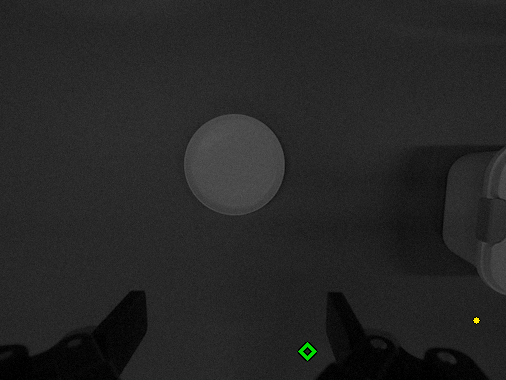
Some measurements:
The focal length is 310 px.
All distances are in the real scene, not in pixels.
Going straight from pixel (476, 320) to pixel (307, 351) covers 354 mm.
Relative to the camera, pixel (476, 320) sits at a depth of 627 mm.
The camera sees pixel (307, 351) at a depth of 633 mm.
